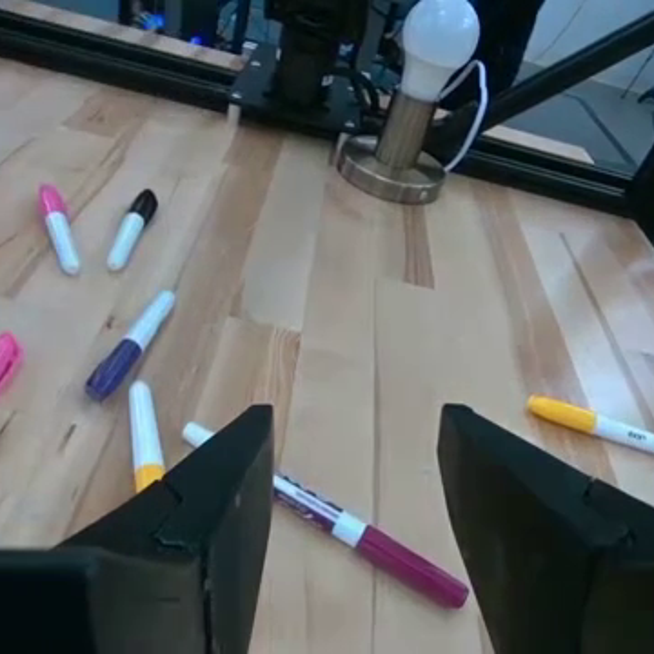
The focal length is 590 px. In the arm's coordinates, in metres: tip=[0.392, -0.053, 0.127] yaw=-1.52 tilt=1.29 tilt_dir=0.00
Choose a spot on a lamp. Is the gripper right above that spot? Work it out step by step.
Lamp: pixel (386, 166)
Spot straight below the gripper: below the image
Error right in the image ≈ 0.074 m
Error up in the image ≈ 0.419 m
Image right, in the arm's axes = (cos(yaw), sin(yaw)) = (cos(-1.52), sin(-1.52)) = (0.051, -0.999)
Image up, in the arm's axes = (-sin(yaw), cos(yaw)) = (0.999, 0.051)
Move = error right · image right + error up · image up = 0.074 · (0.051, -0.999) + 0.419 · (0.999, 0.051) = (0.422, -0.053) m
New position = tip + move = (0.392, -0.053) + (0.422, -0.053) = (0.814, -0.106) m
Distance to move = √(0.422² + (-0.053)²) = 0.425 m
Lined up (within 0.02 m)? 0.425 ≥ 0.02, so no
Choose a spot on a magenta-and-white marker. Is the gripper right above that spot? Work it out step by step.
Magenta-and-white marker: pixel (366, 538)
Spot straight below the gripper: below the image
Error right in the image ≈ 0.036 m
Error up in the image ≈ 0.064 m
Image right, in the arm's axes = (cos(yaw), sin(yaw)) = (cos(-1.52), sin(-1.52)) = (0.051, -0.999)
Image up, in the arm's axes = (-sin(yaw), cos(yaw)) = (0.999, 0.051)
Move = error right · image right + error up · image up = 0.036 · (0.051, -0.999) + 0.064 · (0.999, 0.051) = (0.066, -0.033) m
New position = tip + move = (0.392, -0.053) + (0.066, -0.033) = (0.458, -0.086) m
Distance to move = √(0.066² + (-0.033)²) = 0.074 m
Lined up (within 0.02 m)? 0.074 ≥ 0.02, so no
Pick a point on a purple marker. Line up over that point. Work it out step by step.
Purple marker: pixel (111, 371)
Spot straight below the gripper: below the image
Error right in the image ≈ -0.083 m
Error up in the image ≈ 0.132 m
Image right, in the arm's axes = (cos(yaw), sin(yaw)) = (cos(-1.52), sin(-1.52)) = (0.051, -0.999)
Image up, in the arm's axes = (-sin(yaw), cos(yaw)) = (0.999, 0.051)
Move = error right · image right + error up · image up = -0.083 · (0.051, -0.999) + 0.132 · (0.999, 0.051) = (0.128, 0.090) m
New position = tip + move = (0.392, -0.053) + (0.128, 0.090) = (0.520, 0.037) m
Distance to move = √(0.128² + 0.090²) = 0.156 m
Lined up before moving (within 0.02 m)? 0.156 ≥ 0.02, so no
